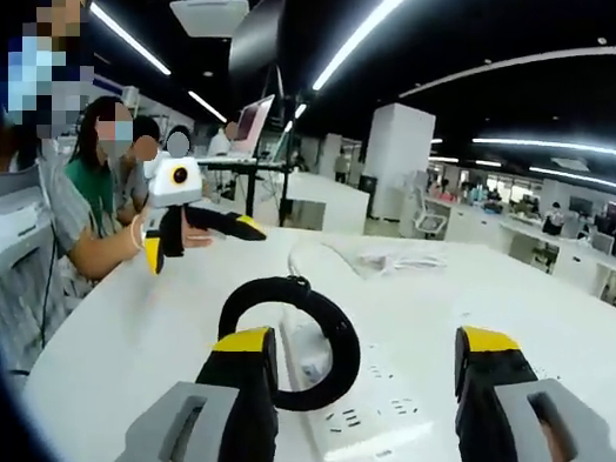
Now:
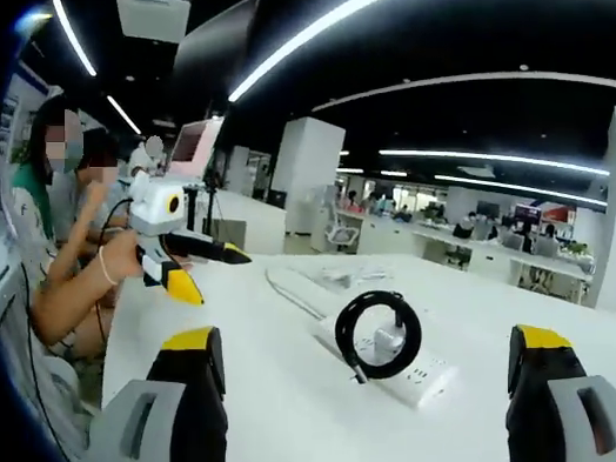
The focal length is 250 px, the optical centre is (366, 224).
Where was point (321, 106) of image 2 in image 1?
[408, 92]
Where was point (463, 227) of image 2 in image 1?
[553, 223]
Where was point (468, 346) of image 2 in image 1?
hidden
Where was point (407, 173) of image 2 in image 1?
[501, 163]
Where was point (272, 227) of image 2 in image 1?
[352, 210]
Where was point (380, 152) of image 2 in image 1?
[473, 140]
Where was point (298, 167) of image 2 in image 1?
[386, 153]
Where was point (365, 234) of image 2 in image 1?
[452, 223]
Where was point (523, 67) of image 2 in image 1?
[601, 41]
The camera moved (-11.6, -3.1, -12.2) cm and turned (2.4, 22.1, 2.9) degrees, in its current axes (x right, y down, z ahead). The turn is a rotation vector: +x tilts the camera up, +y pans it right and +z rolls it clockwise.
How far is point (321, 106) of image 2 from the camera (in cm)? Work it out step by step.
In image 1: (408, 92)
Lens distortion: too large to triangulate
Estimated depth ≈ 428.2 cm
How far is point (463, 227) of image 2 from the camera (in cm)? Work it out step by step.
In image 1: (553, 223)
Lens distortion: too large to triangulate
Estimated depth ≈ 302.8 cm
